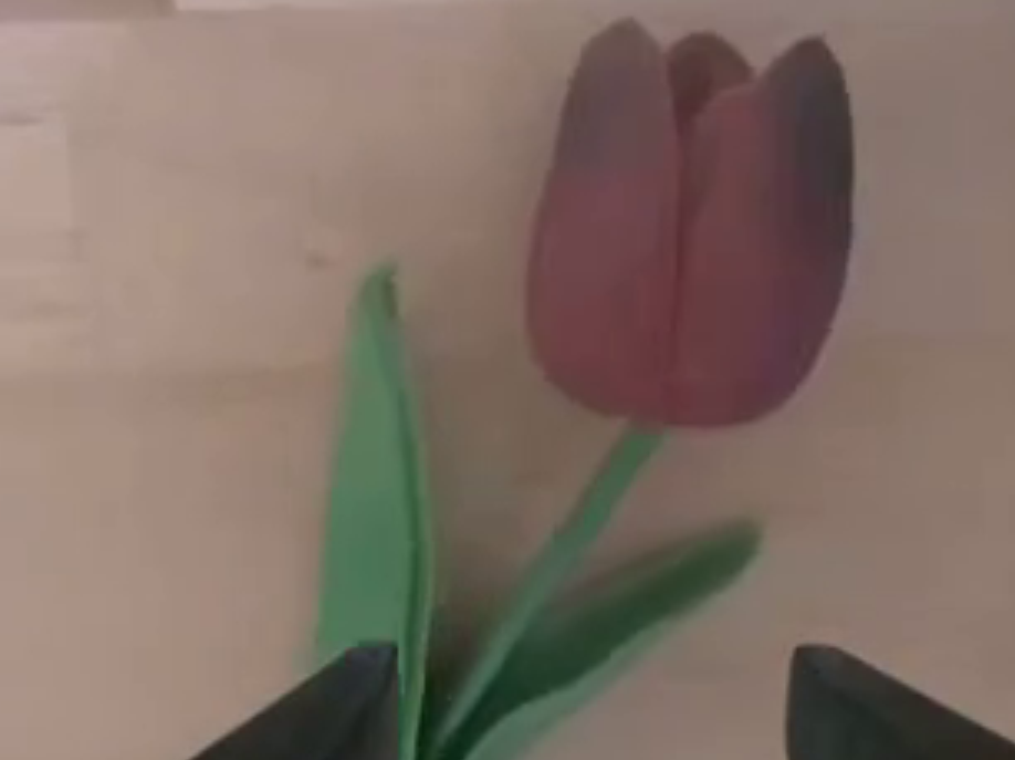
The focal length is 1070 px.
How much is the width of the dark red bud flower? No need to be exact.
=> 36 millimeters.
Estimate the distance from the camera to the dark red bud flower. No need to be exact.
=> 118 millimeters.
